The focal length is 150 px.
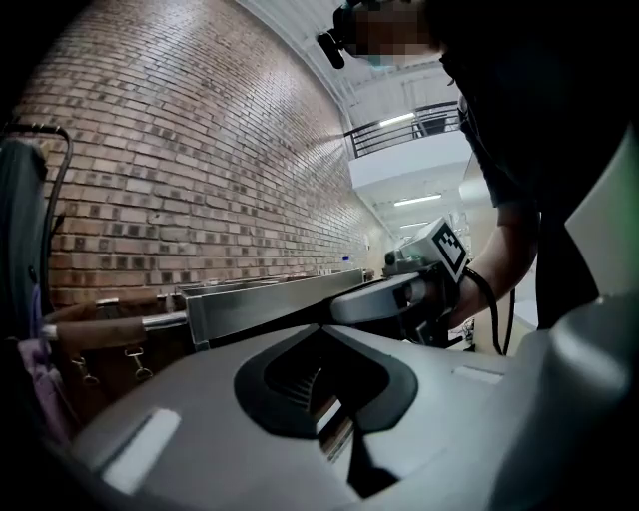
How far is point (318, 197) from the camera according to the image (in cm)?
152.2

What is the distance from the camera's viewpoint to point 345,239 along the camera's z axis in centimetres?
203.2

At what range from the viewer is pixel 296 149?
1283mm

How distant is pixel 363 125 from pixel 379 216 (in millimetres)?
2493

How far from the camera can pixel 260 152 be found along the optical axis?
0.914 meters

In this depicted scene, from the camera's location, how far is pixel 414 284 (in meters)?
0.150

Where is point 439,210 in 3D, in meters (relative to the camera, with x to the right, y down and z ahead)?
(3.555, -1.316, 3.675)

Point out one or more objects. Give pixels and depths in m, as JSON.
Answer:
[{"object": "brick wall", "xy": [199, 150], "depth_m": 0.560}]

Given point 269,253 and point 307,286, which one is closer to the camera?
point 307,286

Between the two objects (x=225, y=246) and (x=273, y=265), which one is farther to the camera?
(x=273, y=265)

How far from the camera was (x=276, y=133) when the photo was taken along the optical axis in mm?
1060

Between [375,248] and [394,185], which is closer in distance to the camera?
[394,185]

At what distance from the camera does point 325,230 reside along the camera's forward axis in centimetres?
158.8

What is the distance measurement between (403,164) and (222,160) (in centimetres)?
265.4

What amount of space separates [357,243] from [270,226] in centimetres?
181.3

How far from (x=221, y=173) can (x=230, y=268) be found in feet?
1.716

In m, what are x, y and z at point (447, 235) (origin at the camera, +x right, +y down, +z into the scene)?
(0.161, -0.024, 0.155)

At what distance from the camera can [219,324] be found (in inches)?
8.71
